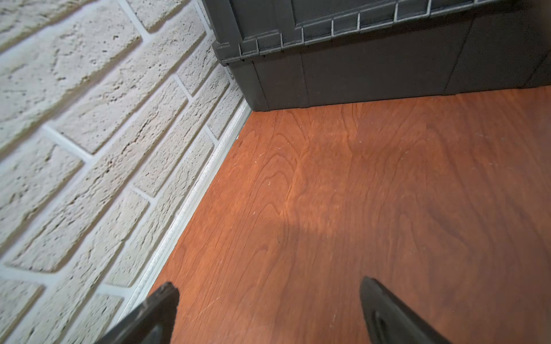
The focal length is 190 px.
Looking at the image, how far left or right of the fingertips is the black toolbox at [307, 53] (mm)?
44 mm to the right
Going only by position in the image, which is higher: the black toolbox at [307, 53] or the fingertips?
the black toolbox at [307, 53]
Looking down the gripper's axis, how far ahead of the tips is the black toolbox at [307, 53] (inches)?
about 8.6 in
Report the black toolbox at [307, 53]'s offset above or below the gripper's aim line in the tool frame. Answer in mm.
107 mm up
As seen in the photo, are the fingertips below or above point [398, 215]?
below
